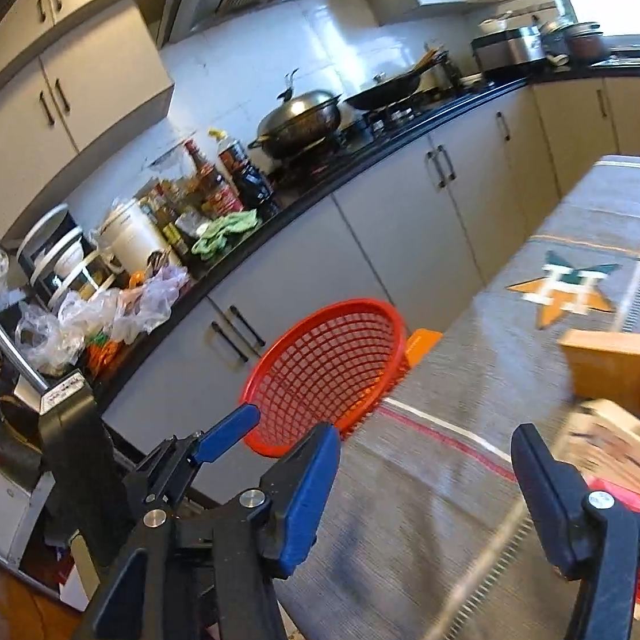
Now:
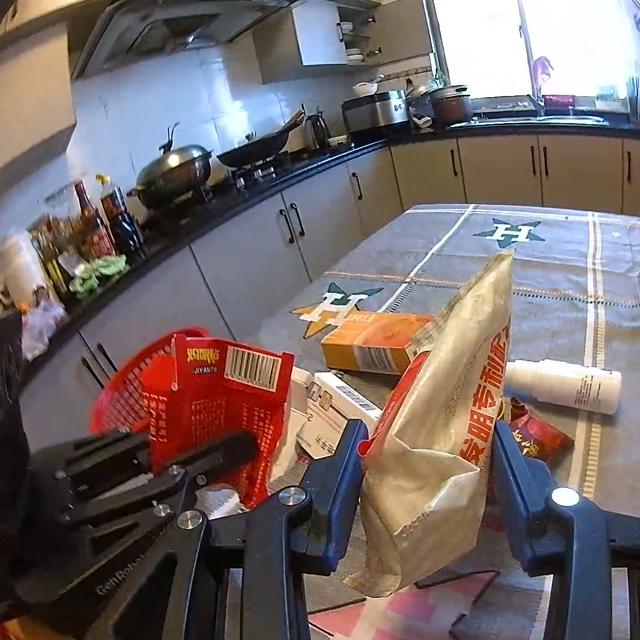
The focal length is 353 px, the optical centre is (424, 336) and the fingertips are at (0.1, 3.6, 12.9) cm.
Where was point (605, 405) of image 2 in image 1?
out of view
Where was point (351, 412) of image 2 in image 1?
out of view
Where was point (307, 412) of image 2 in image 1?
[586, 458]
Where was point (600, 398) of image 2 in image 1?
out of view
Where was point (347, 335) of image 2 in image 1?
[614, 337]
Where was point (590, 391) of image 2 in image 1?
out of view
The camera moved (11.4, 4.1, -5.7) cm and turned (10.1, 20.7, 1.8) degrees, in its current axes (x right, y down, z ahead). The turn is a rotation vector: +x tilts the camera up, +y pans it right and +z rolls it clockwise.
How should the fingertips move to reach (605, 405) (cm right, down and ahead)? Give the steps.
Same point in image 1: out of view, so can't triangulate
Depth ≈ 20.7 cm
Right of the camera ≈ 11.9 cm
Down from the camera ≈ 4.5 cm
From the fingertips = (right, down, depth) - fingertips = (11.9, 4.5, 20.7) - (0.1, 3.6, 12.9) = (11.8, 0.9, 7.8) cm
Between the fingers? no
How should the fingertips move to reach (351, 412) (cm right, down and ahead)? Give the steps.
Same point in image 1: out of view, so can't triangulate
Depth ≈ 20.8 cm
Right of the camera ≈ -4.4 cm
Down from the camera ≈ 4.6 cm
From the fingertips = (right, down, depth) - fingertips = (-4.4, 4.6, 20.8) - (0.1, 3.6, 12.9) = (-4.5, 1.0, 7.9) cm
Between the fingers? no
